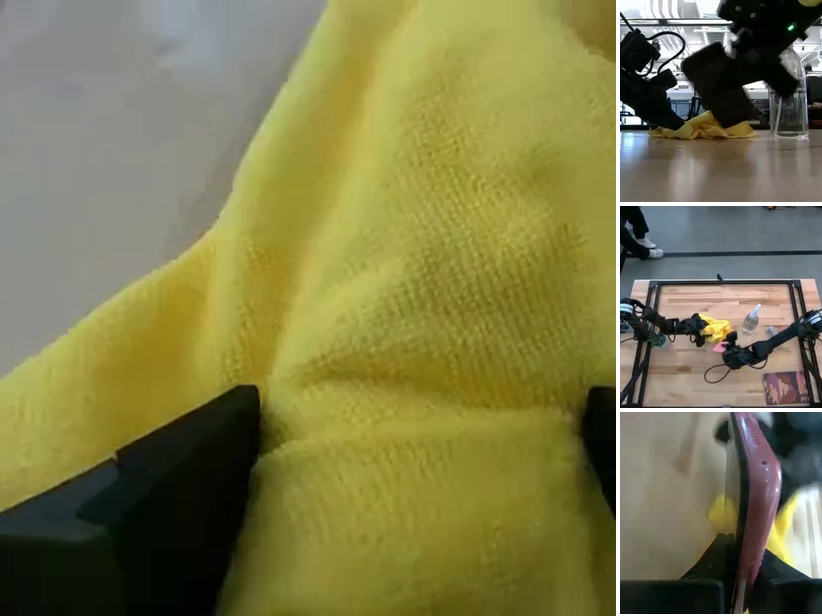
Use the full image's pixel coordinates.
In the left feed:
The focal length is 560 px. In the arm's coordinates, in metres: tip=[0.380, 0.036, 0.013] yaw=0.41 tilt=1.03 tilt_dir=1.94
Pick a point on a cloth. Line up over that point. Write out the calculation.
Cloth: at (411, 435)
Where the gripper would land: (425, 411)
Error right in the image ≈ -0.005 m
Error up in the image ≈ -0.011 m
Image right, in the arm's axes = (cos(yaw), sin(yaw)) = (cos(0.41), sin(0.41)) = (0.917, 0.399)
Image up, in the arm's axes = (-sin(yaw), cos(yaw)) = (-0.399, 0.917)
Move = error right × image right + error up × image up = -0.005 × (0.917, 0.399) + (-0.011) × (-0.399, 0.917) = (0.000, -0.012) m
Target = tip + move = (0.380, 0.036) + (0.000, -0.012) = (0.380, 0.024) m
Distance to move = √(0.000² + (-0.012)²) = 0.012 m
Lined up already (within 0.02 m)? 0.012 < 0.02, so yes
